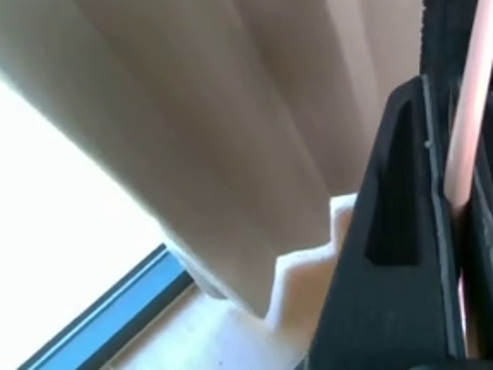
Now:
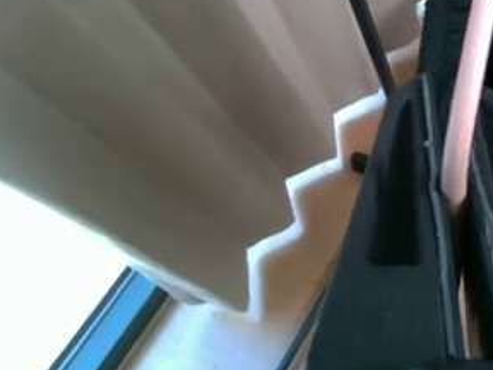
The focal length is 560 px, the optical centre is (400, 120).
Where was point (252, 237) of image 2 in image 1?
[286, 246]
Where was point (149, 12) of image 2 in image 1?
[248, 14]
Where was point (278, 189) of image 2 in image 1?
[321, 206]
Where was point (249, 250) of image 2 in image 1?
[279, 258]
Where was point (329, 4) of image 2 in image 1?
[414, 38]
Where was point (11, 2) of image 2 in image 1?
out of view
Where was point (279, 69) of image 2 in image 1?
[353, 91]
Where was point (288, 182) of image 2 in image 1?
[332, 201]
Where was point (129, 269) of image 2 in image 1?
[163, 247]
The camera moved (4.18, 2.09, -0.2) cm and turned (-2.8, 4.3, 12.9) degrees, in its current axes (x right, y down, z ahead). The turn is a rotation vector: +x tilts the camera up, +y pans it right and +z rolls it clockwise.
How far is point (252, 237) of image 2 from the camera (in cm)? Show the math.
In image 1: (286, 246)
Lens distortion: small
Corrected for the turn = (286, 246) rotated by (2.8, -4.3, -12.9) degrees = (272, 247)
Disparity in x = 272 − 252 = 20 px
Pixels from centre = 272 − 400 = -128 px
Depth = (focal length × move right − pixels from centre × move ahead) ÷ disparity = (560 × 4.18 − (-128) × (-0.2)) ÷ 20 = (2340.8 − 25.6) ÷ 20 = 2315.2 ÷ 20 = 115.8 cm
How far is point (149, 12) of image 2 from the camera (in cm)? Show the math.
In image 1: (248, 14)
Lens distortion: small
Corrected for the turn = (248, 14) rotated by (2.8, -4.3, -12.9) degrees = (177, 25)
Disparity in x = 177 − 149 = 28 px
Pixels from centre = 177 − 400 = -223 px
Depth = (focal length × move right − pixels from centre × move ahead) ÷ disparity = (560 × 4.18 − (-223) × (-0.2)) ÷ 28 = (2340.8 − 44.6) ÷ 28 = 2296.2 ÷ 28 = 82.0 cm
